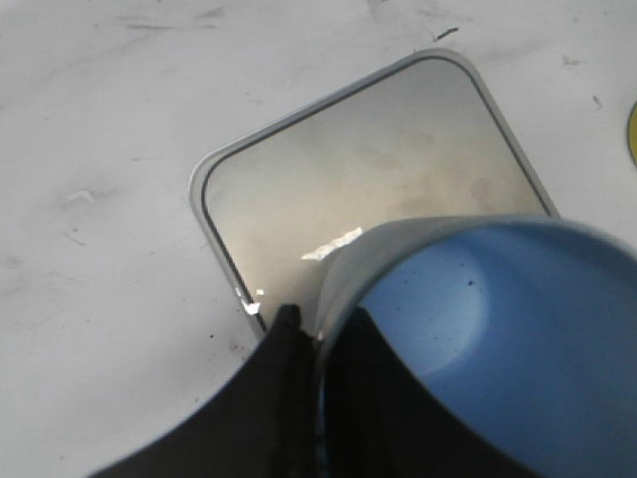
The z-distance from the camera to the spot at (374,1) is 11.4 inches.
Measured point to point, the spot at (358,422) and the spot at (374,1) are 10.2 inches apart.
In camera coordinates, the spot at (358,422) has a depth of 3.2 inches.
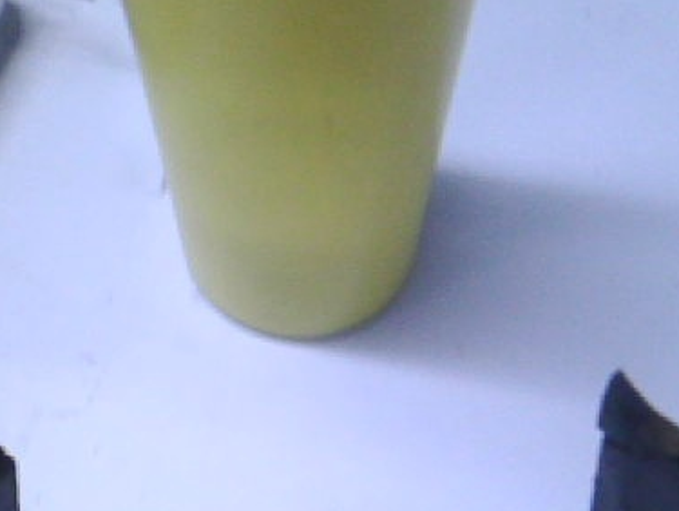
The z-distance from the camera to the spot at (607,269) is 9.7 inches.
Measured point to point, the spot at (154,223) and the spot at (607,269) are 4.9 inches apart.
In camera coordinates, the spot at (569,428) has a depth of 8.8 inches.
